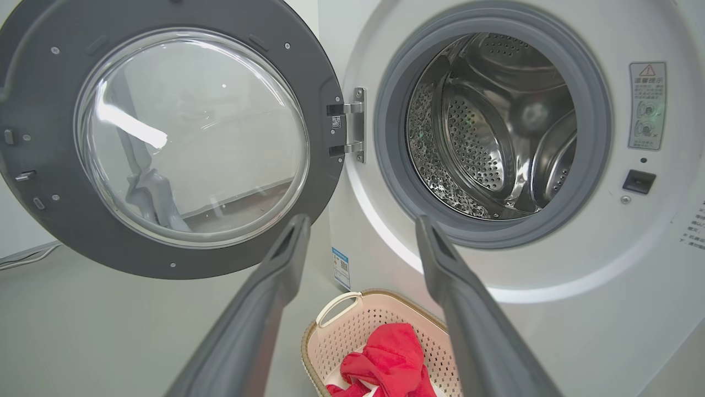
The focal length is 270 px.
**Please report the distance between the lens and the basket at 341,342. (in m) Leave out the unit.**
0.515

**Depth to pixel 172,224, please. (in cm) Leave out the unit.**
32.2

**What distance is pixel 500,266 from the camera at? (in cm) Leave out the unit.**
38.0

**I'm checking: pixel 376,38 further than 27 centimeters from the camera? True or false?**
true

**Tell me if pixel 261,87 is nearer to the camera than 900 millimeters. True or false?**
true

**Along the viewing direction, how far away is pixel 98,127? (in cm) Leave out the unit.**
28.4

